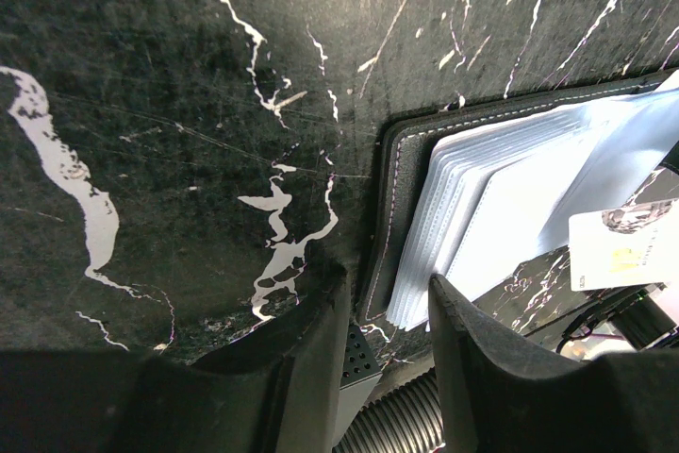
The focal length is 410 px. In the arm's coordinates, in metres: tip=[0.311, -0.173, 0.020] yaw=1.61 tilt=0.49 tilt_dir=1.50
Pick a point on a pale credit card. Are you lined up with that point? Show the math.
Pale credit card: pixel (631, 247)
Going straight down, the gripper lands at: (384, 276)
Gap right in the picture ~ 0.100 m
Gap up in the picture ~ -0.009 m (as if seen from straight overhead; perspective puts the point's pixel above the landing spot)
Picture right, in the arm's axes = (cos(yaw), sin(yaw)) = (cos(1.61), sin(1.61)) = (-0.039, 0.999)
Picture up, in the arm's axes = (-sin(yaw), cos(yaw)) = (-0.999, -0.039)
Move = gap right * picture right + gap up * picture up = 0.100 * (-0.039, 0.999) + (-0.009) * (-0.999, -0.039) = (0.005, 0.100) m
New position = tip + move = (0.311, -0.173) + (0.005, 0.100) = (0.316, -0.073) m
Distance to move = sqrt(0.005**2 + 0.100**2) = 0.100 m
Lined up (within 0.02 m)? 0.100 >= 0.02, so no
